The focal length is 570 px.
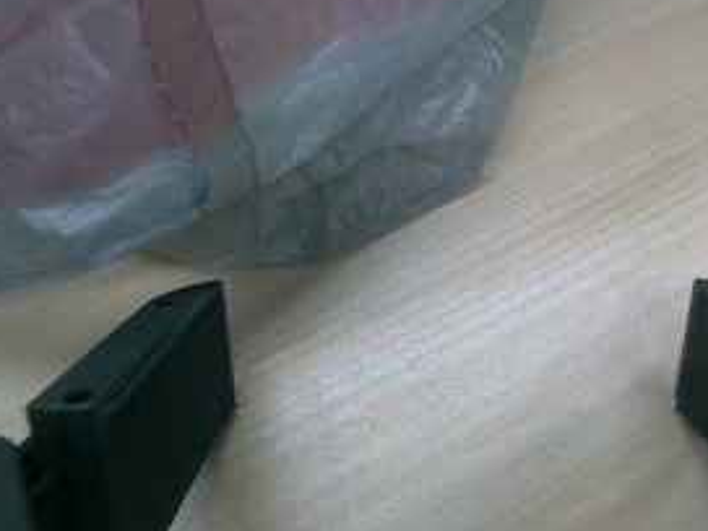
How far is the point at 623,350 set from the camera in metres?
0.105

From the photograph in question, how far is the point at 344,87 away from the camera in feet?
0.301

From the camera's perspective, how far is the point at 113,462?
0.064m

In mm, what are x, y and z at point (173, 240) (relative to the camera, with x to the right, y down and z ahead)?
(-35, -5, 115)

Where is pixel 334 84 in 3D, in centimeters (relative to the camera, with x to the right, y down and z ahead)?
(-0.3, -2.9, 9.1)

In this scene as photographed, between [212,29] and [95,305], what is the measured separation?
69 millimetres

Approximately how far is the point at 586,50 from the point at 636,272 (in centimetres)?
6.7

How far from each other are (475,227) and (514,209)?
10 millimetres

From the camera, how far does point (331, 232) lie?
117 mm

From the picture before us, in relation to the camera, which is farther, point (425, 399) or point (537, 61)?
point (537, 61)

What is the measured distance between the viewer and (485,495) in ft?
0.313

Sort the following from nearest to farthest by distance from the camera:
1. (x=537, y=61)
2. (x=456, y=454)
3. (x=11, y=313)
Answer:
1. (x=456, y=454)
2. (x=11, y=313)
3. (x=537, y=61)

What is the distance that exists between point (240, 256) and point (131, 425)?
0.175ft

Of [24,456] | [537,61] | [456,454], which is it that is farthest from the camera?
[537,61]

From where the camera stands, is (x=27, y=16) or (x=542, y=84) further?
(x=542, y=84)

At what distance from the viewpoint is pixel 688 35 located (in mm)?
146

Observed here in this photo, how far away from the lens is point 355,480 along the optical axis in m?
0.099

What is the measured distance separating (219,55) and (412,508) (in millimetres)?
77

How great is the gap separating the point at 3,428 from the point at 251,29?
0.282 feet

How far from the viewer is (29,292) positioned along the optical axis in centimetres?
12.4

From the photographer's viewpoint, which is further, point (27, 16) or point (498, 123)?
point (498, 123)

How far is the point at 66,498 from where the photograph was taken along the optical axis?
65 millimetres

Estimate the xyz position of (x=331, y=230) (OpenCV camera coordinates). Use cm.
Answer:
(-0.4, -0.7, 11.6)
